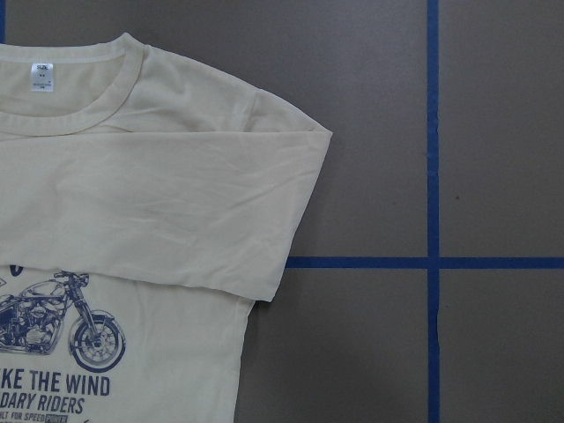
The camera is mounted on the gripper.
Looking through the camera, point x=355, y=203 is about 359mm away.
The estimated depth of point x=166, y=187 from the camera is 361mm.
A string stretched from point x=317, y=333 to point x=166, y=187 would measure 186mm.
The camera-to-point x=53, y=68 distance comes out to 373mm.
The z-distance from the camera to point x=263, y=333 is 359mm.
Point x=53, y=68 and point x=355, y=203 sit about 302mm from each other.
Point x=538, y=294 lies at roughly 350mm from the camera.
